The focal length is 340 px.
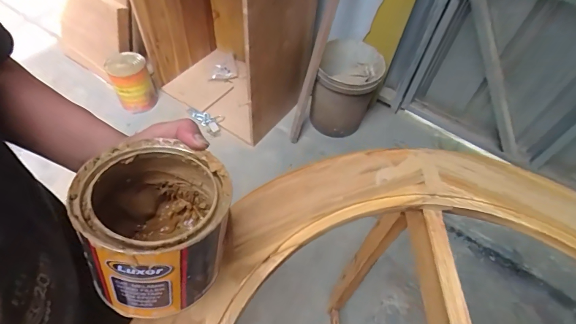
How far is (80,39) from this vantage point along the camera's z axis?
1.840 meters

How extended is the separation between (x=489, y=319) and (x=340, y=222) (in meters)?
1.177

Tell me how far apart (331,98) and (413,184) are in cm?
113.6

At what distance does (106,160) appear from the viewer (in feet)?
0.861

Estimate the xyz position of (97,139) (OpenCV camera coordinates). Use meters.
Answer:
(-0.180, -0.022, 0.319)

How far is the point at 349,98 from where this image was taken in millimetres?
1539

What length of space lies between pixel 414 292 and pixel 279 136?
97.4 cm

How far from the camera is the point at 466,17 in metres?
1.368

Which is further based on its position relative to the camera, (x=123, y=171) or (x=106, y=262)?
(x=123, y=171)

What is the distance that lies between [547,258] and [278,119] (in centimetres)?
129.5

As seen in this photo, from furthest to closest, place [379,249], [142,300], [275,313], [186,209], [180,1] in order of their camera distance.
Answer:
1. [180,1]
2. [275,313]
3. [379,249]
4. [186,209]
5. [142,300]

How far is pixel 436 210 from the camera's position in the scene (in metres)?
0.484

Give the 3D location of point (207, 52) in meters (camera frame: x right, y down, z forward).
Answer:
(-0.512, -0.697, 2.131)

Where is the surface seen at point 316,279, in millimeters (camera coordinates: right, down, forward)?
(106, 443, 1271)

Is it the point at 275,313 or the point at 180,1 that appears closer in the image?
the point at 275,313

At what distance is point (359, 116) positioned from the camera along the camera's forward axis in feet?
5.315

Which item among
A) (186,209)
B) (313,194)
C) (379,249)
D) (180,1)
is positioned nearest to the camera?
(186,209)

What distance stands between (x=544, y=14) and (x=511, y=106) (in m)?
0.536

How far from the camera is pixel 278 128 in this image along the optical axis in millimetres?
1785

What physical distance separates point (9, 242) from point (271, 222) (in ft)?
0.864

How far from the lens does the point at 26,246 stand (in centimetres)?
26.8

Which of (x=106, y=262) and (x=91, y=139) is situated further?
(x=91, y=139)

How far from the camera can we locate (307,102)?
1861 mm
